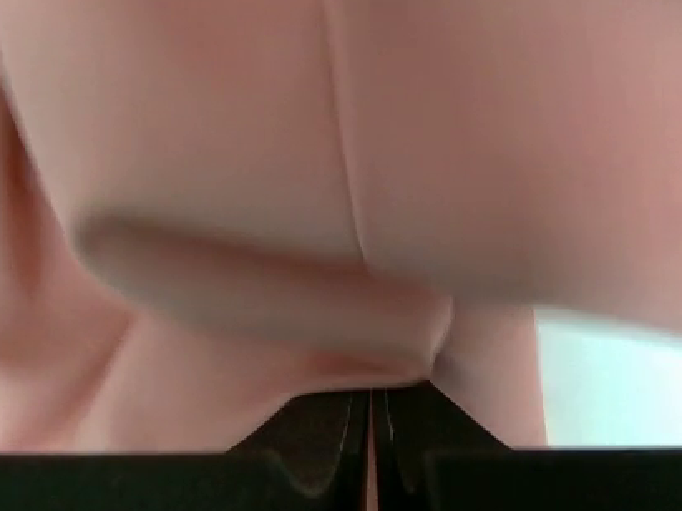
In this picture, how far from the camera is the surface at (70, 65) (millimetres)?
About 126 millimetres.
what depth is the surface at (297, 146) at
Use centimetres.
I'd say 12 centimetres.
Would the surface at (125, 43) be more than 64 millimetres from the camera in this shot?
yes
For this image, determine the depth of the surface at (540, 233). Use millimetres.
Depth: 125 millimetres.
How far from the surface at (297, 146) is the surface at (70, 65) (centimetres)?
About 5 centimetres, straight-line.
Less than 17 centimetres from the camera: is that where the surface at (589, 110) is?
yes
